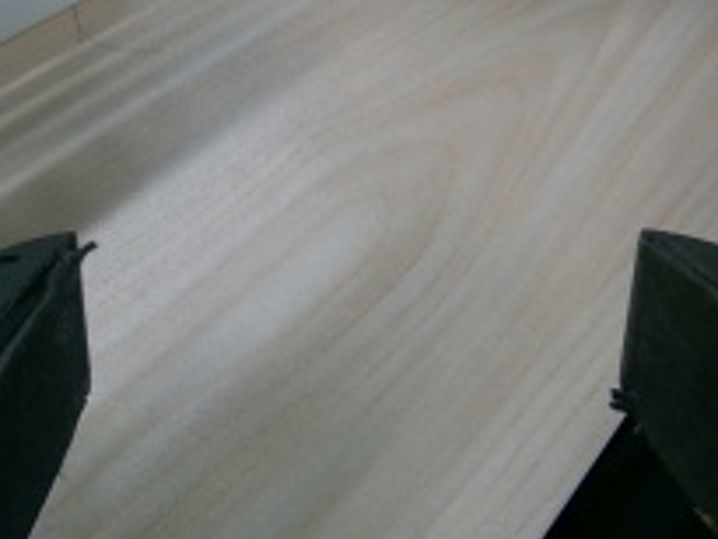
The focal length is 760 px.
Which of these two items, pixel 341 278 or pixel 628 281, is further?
pixel 628 281

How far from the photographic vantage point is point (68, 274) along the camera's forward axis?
3.27 inches

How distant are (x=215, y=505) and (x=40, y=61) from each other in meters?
0.09

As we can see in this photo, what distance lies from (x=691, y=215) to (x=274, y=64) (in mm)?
103

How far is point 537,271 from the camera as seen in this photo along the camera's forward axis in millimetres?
163

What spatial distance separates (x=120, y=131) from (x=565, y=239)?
97 millimetres

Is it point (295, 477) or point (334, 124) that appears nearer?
point (295, 477)

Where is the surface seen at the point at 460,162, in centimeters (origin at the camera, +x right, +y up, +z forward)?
(2.2, 2.4, 16.9)

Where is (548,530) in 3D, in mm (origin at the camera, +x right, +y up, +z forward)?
(33, -46, 139)

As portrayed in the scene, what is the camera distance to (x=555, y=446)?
0.480 ft

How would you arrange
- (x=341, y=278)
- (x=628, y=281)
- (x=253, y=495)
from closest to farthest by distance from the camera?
1. (x=253, y=495)
2. (x=341, y=278)
3. (x=628, y=281)

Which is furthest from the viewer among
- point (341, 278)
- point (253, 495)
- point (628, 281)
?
point (628, 281)

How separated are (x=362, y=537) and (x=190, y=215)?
6.5 cm

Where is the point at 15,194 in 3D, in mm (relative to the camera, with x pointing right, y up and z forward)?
(-63, 14, 134)

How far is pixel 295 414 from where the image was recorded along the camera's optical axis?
5.24 inches

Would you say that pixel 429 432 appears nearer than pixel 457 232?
Yes

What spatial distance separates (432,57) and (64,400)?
12.8 cm

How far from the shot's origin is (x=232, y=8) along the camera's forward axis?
16.9 cm

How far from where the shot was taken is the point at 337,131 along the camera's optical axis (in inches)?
6.40

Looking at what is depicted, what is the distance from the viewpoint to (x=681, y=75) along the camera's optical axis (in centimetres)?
20.6

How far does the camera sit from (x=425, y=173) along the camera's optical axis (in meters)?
0.17

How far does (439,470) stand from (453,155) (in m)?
0.07

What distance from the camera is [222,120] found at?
6.09 inches
